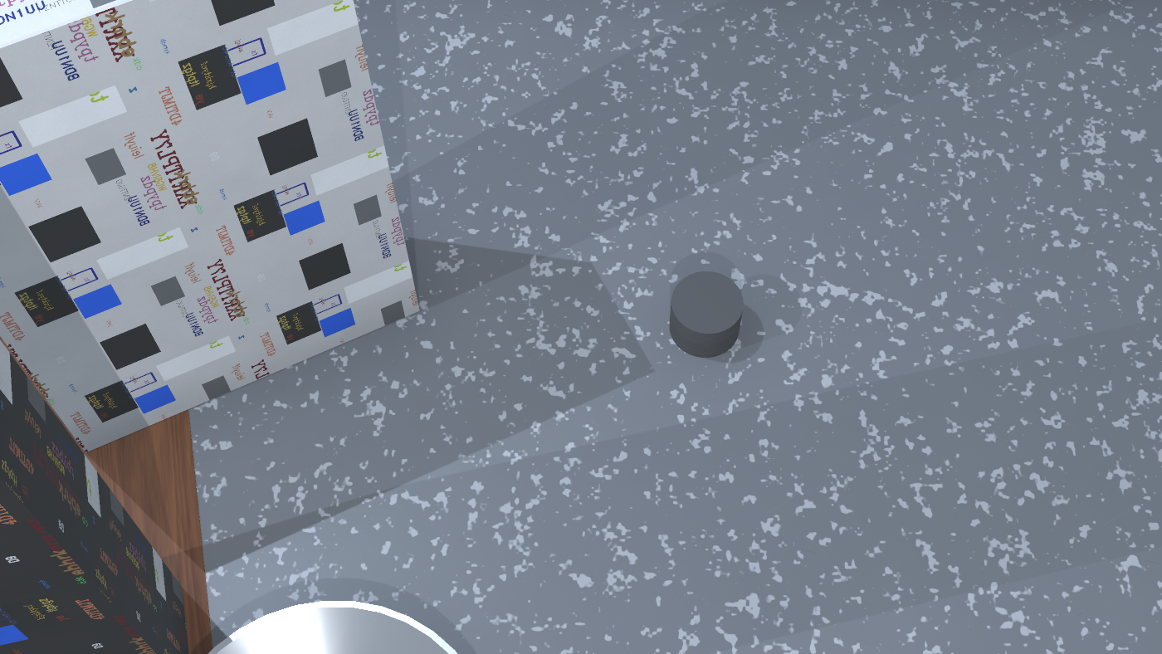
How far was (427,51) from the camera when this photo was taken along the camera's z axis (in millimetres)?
878

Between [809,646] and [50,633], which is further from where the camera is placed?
[809,646]

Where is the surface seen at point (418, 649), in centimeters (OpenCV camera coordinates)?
(-7.4, 14.7, 68.5)

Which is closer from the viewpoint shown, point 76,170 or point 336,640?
point 76,170

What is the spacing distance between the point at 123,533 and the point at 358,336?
19.6cm

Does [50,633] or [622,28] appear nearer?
[50,633]

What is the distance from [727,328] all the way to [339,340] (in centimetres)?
20.1

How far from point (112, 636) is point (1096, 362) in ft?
1.63

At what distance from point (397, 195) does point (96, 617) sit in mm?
319

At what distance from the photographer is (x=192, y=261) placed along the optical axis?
666mm

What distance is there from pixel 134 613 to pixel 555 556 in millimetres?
205

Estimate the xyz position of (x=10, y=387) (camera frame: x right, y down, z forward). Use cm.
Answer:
(-19.1, 2.0, 50.2)

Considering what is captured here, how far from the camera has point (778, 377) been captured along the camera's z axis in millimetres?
772

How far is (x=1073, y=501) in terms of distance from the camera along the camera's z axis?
2.416 feet

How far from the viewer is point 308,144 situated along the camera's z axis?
63.8 cm

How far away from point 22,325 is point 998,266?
1.610ft

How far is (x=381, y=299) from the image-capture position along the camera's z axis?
2.509ft

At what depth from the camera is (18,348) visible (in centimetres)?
66.0

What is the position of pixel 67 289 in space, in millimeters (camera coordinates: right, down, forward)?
(-220, -16, 642)

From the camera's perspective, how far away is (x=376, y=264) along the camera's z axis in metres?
0.74

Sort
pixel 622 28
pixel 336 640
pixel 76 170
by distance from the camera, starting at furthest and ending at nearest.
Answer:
1. pixel 622 28
2. pixel 336 640
3. pixel 76 170

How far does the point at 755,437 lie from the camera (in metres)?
0.76

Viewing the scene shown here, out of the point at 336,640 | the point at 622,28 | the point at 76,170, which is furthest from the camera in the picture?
the point at 622,28
